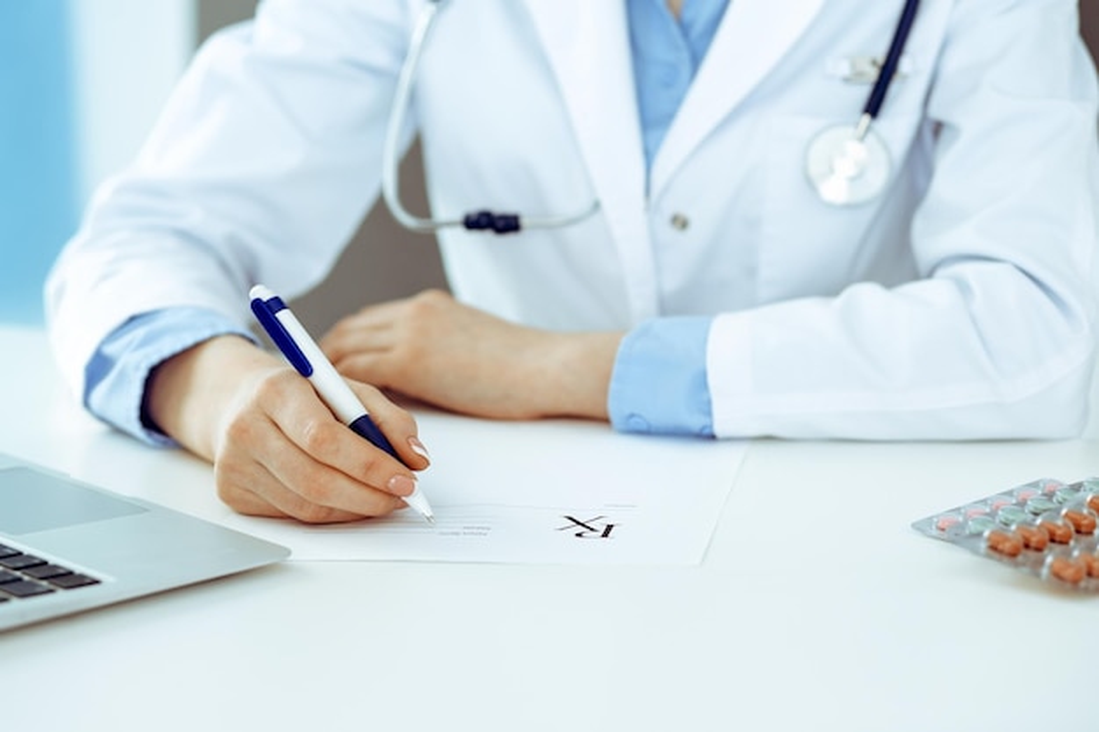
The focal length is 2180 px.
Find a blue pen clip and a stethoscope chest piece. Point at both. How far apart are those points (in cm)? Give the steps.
Blue pen clip: pixel (280, 332), depth ≈ 96.6 cm
Stethoscope chest piece: pixel (848, 165), depth ≈ 125.7 cm
Gap across the image ≈ 30.9 cm
Depth gap = 125.7 − 96.6 = 29.1 cm
Straight-line distance = √(gap across the image² + depth gap²) = √(30.9² + 29.1²) = 42.4 cm
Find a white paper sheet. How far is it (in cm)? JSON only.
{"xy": [541, 497], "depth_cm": 100.3}
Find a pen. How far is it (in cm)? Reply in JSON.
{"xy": [323, 376], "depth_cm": 96.7}
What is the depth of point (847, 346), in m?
1.13
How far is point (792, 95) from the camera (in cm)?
127.6
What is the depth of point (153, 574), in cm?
85.8
